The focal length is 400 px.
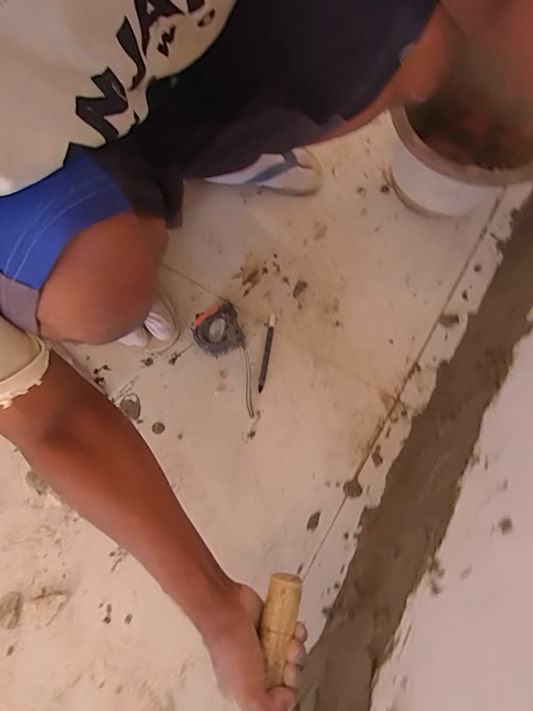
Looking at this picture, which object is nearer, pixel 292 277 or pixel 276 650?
pixel 276 650

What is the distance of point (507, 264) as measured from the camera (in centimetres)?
66.1

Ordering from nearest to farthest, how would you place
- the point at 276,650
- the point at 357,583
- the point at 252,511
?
the point at 276,650
the point at 357,583
the point at 252,511

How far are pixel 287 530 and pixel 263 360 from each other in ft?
0.783

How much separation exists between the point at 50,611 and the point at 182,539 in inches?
9.91

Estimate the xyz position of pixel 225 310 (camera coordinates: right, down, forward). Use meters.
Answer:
(-0.061, -0.065, 0.592)

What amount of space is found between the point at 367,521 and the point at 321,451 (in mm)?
109

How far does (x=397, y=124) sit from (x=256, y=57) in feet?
0.895

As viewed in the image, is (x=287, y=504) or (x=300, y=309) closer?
(x=287, y=504)

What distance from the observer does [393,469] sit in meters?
0.570

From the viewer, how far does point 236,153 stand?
1.472ft

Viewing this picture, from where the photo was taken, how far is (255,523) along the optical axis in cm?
54.2

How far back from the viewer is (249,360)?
60.4cm

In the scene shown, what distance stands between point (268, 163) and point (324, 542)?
595 millimetres

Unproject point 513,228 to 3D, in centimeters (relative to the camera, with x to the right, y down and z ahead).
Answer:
(42.7, -22.0, 69.8)

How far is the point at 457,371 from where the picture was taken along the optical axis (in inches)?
22.77

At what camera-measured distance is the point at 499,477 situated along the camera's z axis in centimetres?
34.5

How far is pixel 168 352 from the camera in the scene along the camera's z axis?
2.002 feet

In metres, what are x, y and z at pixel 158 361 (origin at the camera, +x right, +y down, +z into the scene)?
(-0.163, 0.009, 0.607)

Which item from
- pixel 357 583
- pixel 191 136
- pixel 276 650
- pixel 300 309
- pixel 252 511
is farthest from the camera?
pixel 300 309

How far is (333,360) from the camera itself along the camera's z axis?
613mm

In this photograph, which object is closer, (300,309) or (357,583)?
(357,583)

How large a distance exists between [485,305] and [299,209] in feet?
1.127
